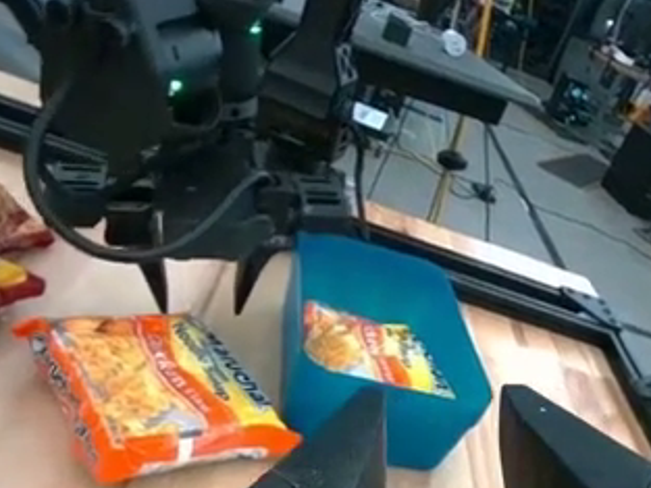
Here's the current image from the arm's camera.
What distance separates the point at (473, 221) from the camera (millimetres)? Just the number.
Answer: 3226
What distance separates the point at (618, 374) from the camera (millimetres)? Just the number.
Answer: 625
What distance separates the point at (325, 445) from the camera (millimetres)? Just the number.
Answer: 80
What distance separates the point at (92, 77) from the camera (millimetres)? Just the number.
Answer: 308
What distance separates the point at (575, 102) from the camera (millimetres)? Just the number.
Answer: 4902
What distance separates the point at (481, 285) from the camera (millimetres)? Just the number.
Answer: 675
